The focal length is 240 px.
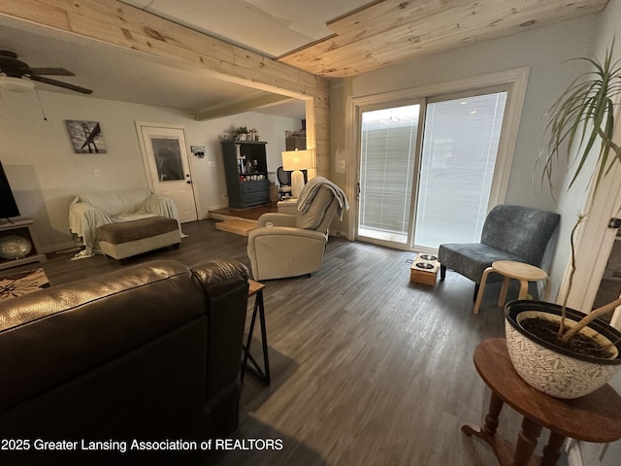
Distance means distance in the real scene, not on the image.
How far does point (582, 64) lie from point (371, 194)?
2.35m

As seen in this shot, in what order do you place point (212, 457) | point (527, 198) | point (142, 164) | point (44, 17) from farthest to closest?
point (142, 164) > point (527, 198) > point (44, 17) > point (212, 457)

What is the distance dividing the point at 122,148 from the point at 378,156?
4.60m

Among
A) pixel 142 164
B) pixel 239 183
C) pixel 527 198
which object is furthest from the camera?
pixel 239 183

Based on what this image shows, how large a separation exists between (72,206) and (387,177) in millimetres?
4816

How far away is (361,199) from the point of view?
3861 mm

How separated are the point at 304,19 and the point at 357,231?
9.09 feet

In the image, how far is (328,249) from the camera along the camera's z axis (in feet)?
12.2

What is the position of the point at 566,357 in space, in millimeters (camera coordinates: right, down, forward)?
(745, 363, 704)

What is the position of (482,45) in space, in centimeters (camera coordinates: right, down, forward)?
(179, -196, 252)

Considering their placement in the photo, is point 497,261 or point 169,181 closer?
point 497,261

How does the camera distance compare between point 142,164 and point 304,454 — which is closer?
point 304,454

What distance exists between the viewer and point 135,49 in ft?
5.88

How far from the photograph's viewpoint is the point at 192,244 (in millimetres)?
4152

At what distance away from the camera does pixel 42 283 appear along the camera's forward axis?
263 centimetres

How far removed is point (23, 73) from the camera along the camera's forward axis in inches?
89.5

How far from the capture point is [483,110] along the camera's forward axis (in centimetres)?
267

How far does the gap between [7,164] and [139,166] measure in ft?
5.44

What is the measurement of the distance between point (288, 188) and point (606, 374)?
20.6ft

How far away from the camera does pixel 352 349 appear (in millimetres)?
1736

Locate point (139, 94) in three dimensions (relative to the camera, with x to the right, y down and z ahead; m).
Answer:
(-2.84, -2.29, 4.00)

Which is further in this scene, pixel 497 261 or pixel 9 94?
pixel 9 94

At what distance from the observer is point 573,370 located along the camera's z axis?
0.70m
